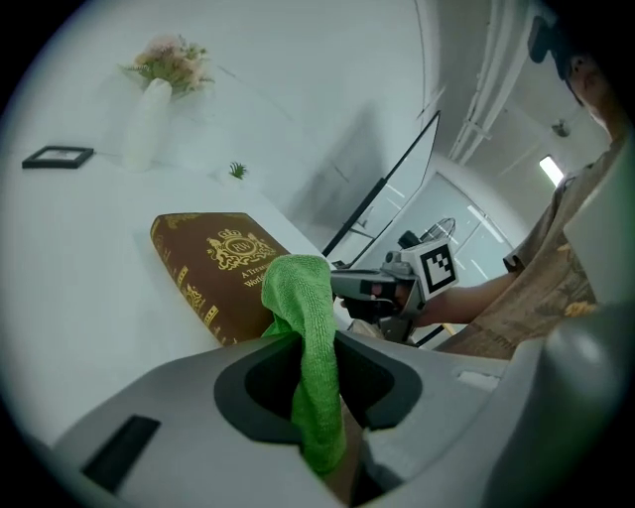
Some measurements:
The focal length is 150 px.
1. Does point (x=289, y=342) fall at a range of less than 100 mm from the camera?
Yes.
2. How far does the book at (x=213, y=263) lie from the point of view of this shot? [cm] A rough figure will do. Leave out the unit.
13
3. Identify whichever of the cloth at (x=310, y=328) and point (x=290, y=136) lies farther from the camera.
point (x=290, y=136)
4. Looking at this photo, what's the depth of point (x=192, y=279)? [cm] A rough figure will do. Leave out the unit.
11
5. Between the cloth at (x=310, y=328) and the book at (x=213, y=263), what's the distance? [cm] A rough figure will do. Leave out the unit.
12
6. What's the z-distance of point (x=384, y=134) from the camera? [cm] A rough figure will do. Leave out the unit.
87
